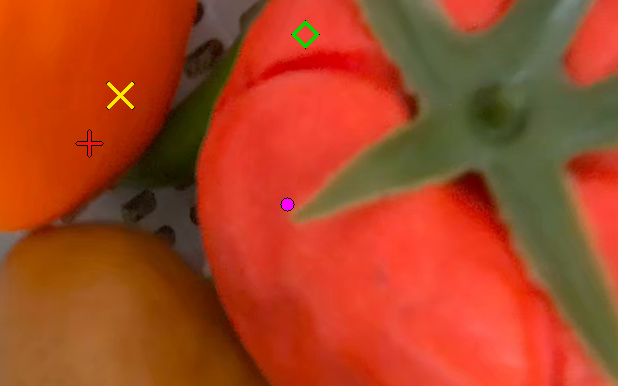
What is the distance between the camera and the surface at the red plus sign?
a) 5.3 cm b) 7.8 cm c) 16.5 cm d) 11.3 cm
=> b
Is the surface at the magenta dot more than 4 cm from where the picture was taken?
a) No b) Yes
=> b
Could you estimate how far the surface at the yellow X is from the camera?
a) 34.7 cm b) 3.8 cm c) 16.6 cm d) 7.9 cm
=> d
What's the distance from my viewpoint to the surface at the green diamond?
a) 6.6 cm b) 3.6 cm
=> a
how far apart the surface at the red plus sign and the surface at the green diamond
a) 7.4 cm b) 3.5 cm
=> b
